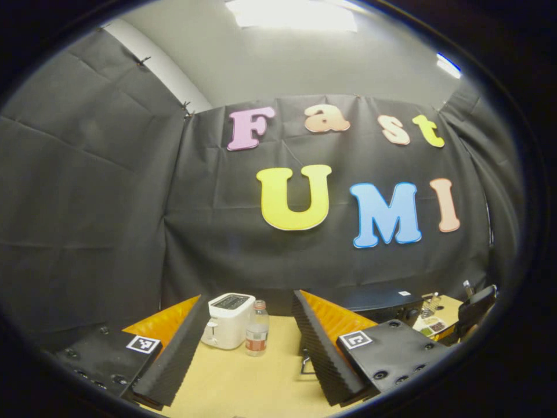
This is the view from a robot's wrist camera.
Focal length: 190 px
greater camera distance (point x=191, y=168, point x=186, y=116): point x=186, y=116
greater camera distance (point x=238, y=151, point x=238, y=85): point x=238, y=85
camera depth of point x=301, y=154: 36.8 inches
distance from camera to point x=178, y=118: 41.7 inches
